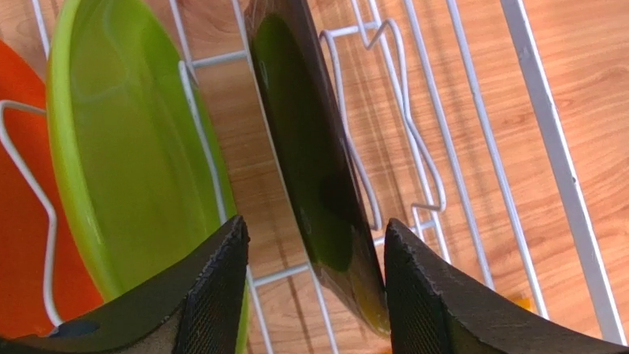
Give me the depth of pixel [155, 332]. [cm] 7.1 centimetres
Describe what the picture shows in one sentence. A black two-fingered gripper is positioned around a dark, shiny plate standing in a white wire rack on a wooden surface, with a green plate and an orange-red item to the left.
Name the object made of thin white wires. A dish rack
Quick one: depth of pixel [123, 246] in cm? 13.4 centimetres
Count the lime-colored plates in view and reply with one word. One
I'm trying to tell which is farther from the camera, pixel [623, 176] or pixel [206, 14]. Pixel [623, 176]
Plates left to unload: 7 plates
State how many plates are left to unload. 7 plates
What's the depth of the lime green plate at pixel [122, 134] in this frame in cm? 15.1 centimetres
